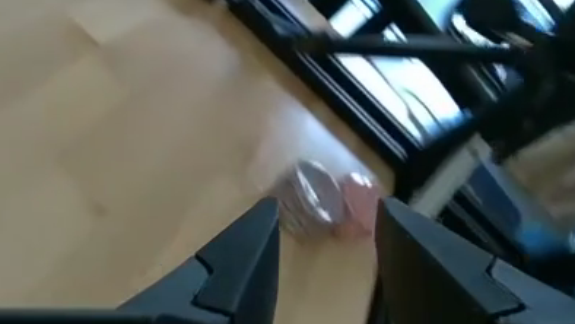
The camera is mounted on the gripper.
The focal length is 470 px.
ok so point x=143, y=140 and point x=142, y=279, which one is further away from the camera in this shot
1. point x=142, y=279
2. point x=143, y=140
Answer:
2.
At what distance from the camera does point x=402, y=209 appear?
1. 98 millimetres
2. 52 millimetres
3. 27 millimetres
Answer:
1.
What's the z-distance of point x=114, y=241 from the camera?
1. 637 millimetres
2. 312 millimetres
Answer:
2.
I need to know: is point x=380, y=291 over 210 millimetres from the camera?
1. No
2. Yes
Answer:
2.
